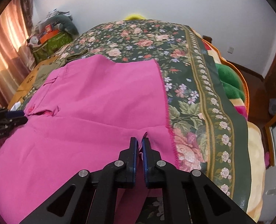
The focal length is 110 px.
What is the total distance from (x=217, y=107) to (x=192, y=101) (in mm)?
41

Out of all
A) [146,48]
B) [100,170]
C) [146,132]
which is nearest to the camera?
[100,170]

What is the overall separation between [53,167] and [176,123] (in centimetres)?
15.9

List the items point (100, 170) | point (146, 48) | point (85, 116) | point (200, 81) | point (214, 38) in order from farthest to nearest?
point (214, 38) > point (146, 48) > point (200, 81) > point (85, 116) > point (100, 170)

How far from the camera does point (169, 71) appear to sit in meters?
0.213

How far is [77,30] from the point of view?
46.39 inches

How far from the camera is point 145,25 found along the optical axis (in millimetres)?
439

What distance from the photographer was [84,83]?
0.645 ft

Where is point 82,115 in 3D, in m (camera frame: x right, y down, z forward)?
(-0.077, 0.004, 0.146)

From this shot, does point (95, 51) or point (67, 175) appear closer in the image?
point (67, 175)

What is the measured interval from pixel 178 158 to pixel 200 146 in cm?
2.7

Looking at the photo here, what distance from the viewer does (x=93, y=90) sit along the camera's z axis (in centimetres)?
19.1

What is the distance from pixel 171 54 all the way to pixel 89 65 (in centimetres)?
21.6

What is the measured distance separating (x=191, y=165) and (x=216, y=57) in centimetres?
31.5

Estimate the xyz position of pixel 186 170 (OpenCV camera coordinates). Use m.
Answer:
(0.049, 0.058, 0.095)

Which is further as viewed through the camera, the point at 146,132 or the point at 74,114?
the point at 74,114

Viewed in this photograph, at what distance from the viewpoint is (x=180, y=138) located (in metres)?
0.120

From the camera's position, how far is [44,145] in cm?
10.9

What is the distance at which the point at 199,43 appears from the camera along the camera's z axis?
282 millimetres

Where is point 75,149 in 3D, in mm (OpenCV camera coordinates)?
(-73, 43, 111)

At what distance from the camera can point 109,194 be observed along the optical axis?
0.152 ft

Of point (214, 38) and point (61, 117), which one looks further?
point (214, 38)

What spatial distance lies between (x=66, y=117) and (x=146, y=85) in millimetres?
134
